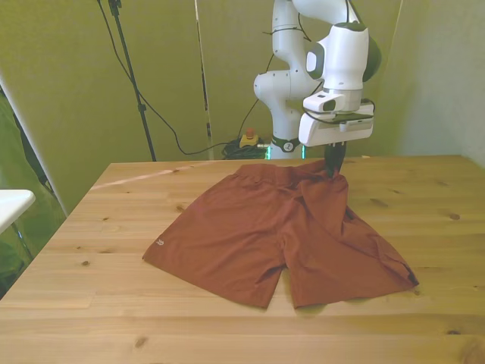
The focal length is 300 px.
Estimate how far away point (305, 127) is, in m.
0.672
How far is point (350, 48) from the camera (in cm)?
60.3
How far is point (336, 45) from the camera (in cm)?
61.5
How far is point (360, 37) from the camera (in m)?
0.598
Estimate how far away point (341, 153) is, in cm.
73.7
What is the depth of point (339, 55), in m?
0.617
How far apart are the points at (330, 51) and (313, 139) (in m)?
0.190
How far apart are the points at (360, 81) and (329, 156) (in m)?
0.186
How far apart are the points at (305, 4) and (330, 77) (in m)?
0.269
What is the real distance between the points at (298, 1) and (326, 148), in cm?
39.8
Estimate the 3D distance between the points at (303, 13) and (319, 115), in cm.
34.9
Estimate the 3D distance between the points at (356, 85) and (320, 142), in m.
0.142
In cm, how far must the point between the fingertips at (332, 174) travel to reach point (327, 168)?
2.1
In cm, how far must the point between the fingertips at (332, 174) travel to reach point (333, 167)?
2.9
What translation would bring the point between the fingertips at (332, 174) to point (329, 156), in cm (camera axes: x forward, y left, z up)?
-3.1, 1.7, 4.5
